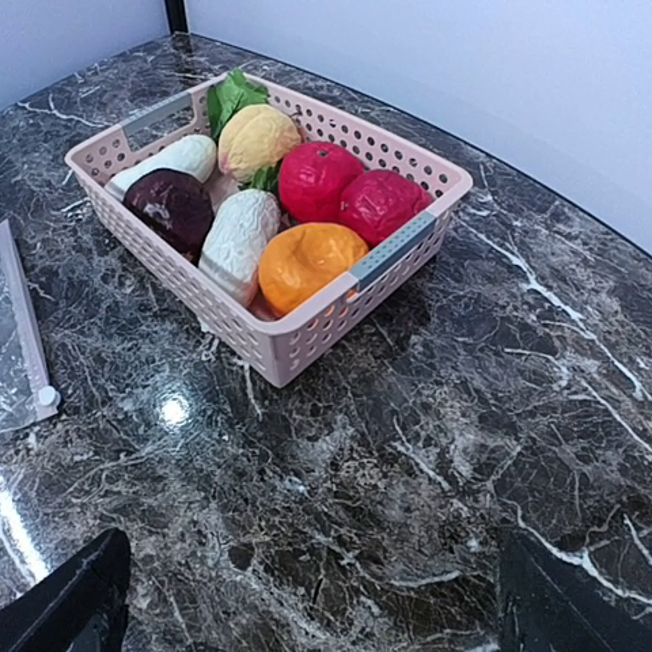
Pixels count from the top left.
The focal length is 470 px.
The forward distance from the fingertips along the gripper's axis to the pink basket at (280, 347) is 172 mm.
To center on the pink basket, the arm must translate left.
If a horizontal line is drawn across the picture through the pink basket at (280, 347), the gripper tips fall below it.
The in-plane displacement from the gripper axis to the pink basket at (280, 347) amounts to 19 mm left and 37 mm down.
